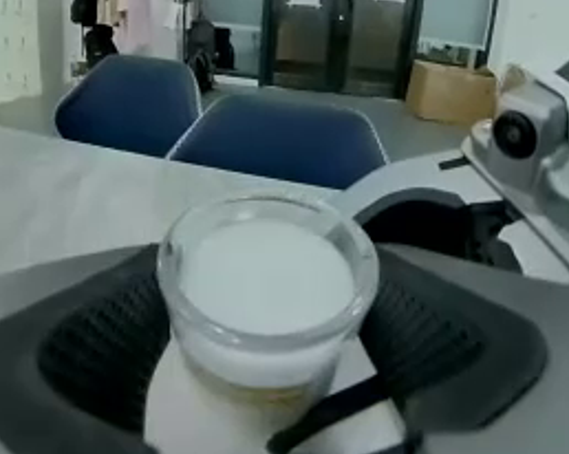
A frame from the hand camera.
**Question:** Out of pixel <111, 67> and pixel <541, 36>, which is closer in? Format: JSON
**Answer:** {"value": "pixel <111, 67>"}

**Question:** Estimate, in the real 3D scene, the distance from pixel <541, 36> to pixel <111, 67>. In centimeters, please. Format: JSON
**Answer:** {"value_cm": 420}

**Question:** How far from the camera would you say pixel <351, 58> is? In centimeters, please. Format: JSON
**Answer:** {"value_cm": 334}

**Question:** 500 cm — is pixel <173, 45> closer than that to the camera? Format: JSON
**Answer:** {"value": true}

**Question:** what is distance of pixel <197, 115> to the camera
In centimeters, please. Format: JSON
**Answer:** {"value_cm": 76}

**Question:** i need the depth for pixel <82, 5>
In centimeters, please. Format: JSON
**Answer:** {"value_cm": 237}

